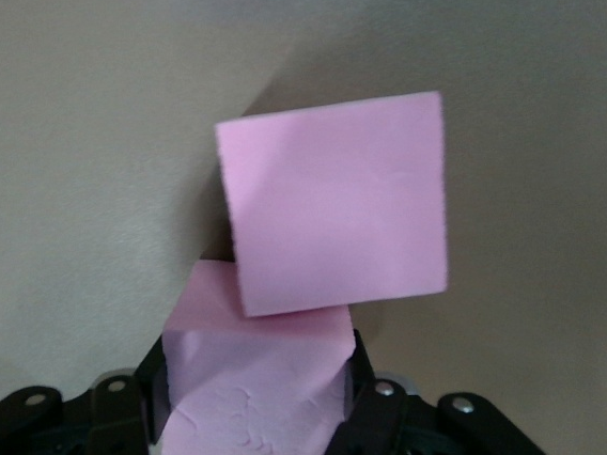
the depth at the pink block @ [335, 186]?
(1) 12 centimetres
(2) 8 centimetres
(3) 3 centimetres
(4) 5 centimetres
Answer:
(1)
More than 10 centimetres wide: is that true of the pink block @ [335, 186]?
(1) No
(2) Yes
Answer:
(1)
